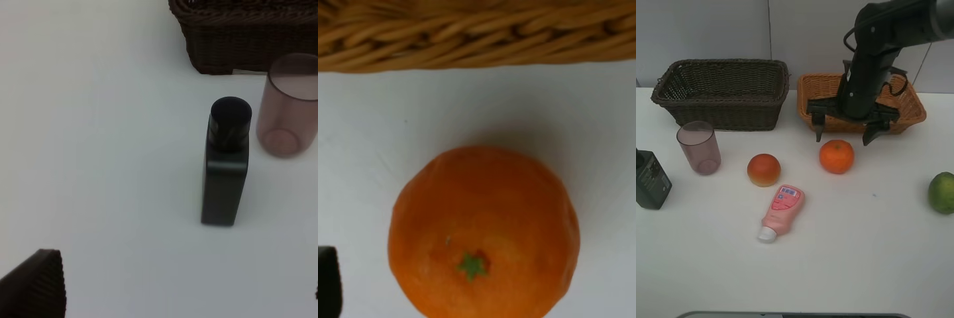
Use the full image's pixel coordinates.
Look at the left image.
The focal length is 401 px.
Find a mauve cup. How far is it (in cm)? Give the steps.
Position in the image: (295, 106)
Endpoints: (267, 152), (315, 56)
Apparent span = √((315 − 267)² + (152 − 56)²) = 107 px
True span ≈ 10.7 cm
Distance = focal length × true span ÷ apparent span = 401 × 10.7 ÷ 107 = 40.1 cm
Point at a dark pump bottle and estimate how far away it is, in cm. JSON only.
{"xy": [226, 165], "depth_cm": 31.3}
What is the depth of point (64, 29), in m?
0.56
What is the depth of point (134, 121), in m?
0.46
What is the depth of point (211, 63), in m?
0.49
